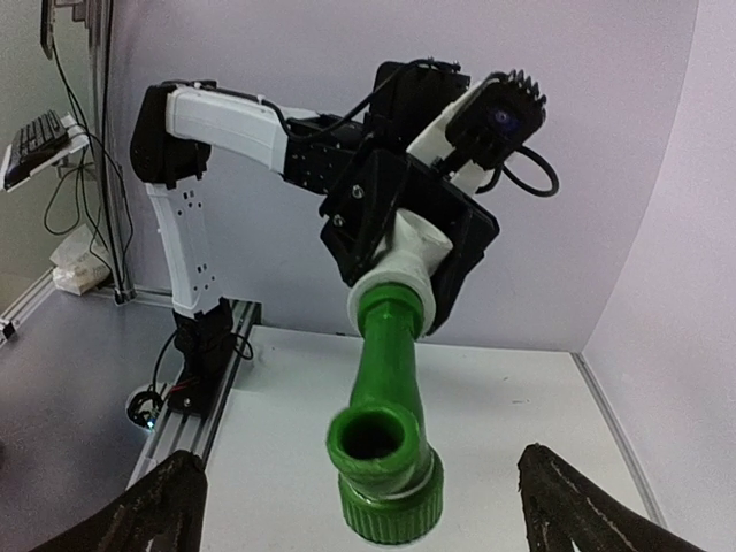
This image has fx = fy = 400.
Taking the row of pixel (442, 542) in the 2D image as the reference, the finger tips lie above it.
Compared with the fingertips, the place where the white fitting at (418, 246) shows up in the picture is higher.
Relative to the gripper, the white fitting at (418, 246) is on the right.
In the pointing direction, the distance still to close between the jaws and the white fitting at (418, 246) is 107 millimeters.
